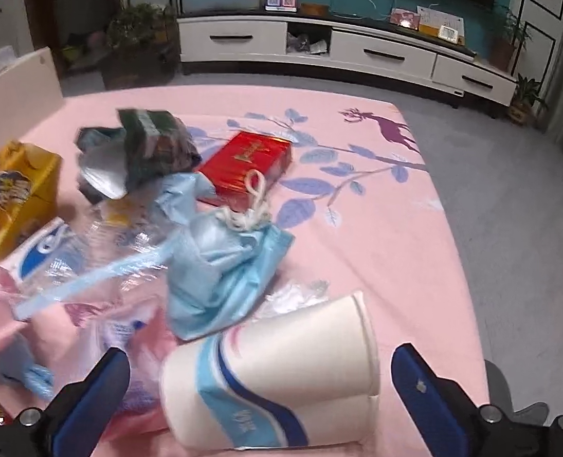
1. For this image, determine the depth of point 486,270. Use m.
0.763 meters
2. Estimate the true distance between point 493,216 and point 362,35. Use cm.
114.6 centimeters
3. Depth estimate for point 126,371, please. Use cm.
9.8 centimeters
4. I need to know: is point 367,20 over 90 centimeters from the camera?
yes
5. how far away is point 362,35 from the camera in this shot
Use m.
1.435 meters
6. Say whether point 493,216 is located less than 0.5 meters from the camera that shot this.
no
